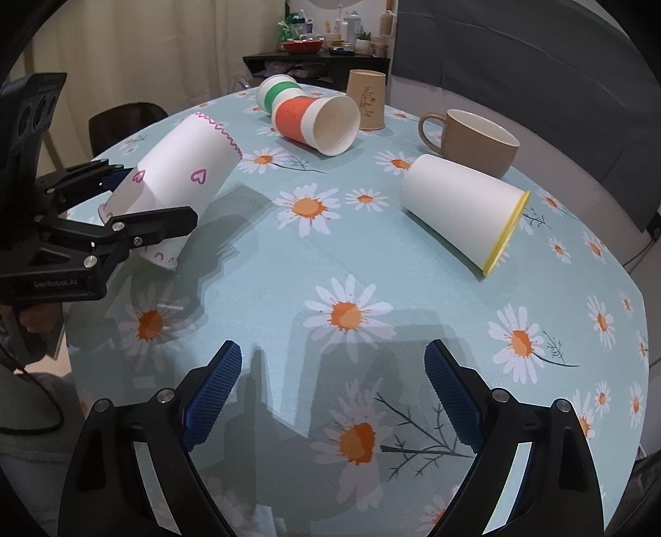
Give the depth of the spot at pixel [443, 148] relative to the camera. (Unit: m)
Somewhere near 0.261 m.
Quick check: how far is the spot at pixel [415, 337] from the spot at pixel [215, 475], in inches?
Somewhere around 5.6 in.
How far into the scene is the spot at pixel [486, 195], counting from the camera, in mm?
Roughly 141 mm.
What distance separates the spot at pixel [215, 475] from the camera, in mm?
Roughly 92 mm from the viewpoint.
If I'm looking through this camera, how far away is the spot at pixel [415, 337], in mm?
Somewhere near 145 mm.
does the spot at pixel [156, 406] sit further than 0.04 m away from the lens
Yep
